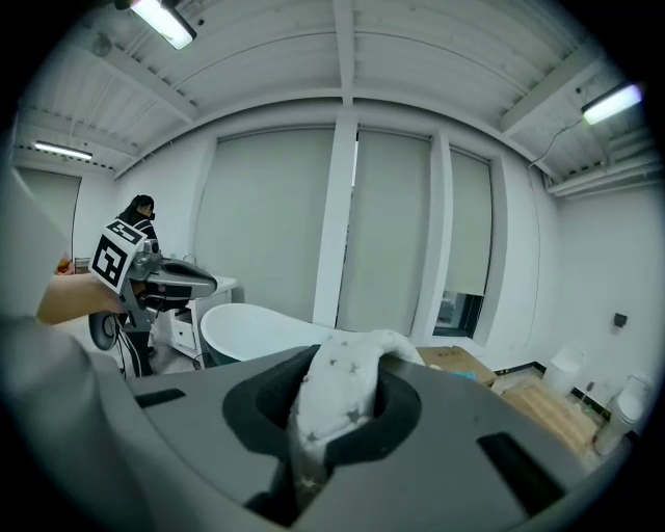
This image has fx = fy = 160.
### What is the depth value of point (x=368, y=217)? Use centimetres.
136.1

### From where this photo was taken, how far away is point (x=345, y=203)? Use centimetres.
124.7

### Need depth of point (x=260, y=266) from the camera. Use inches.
57.7

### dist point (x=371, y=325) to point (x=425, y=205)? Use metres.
1.275

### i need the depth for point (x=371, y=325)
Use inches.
57.5

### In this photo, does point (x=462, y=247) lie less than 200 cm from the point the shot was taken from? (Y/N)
Y

